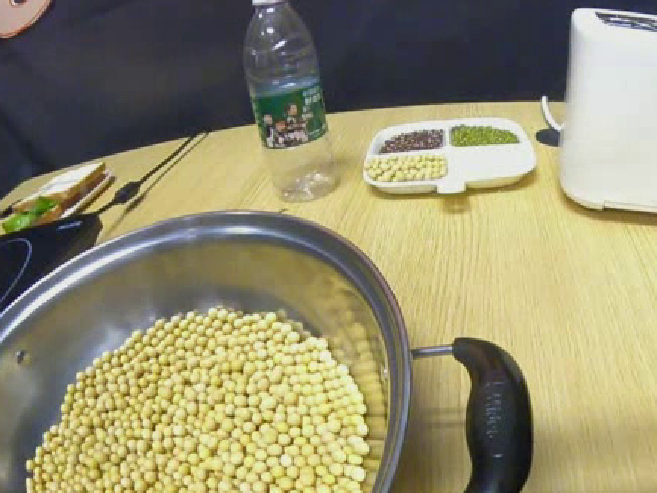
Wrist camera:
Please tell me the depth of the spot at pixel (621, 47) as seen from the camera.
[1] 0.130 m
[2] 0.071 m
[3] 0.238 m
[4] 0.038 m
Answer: 3
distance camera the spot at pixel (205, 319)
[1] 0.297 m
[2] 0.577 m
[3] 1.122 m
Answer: 1
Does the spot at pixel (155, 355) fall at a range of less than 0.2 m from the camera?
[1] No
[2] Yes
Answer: 1
